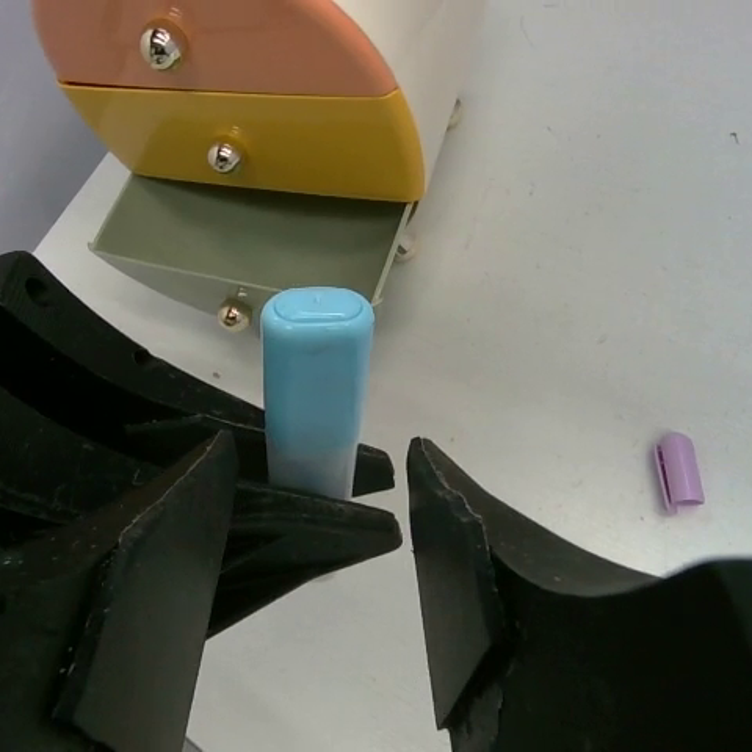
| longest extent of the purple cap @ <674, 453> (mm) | 41 |
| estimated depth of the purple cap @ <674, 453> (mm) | 345 |
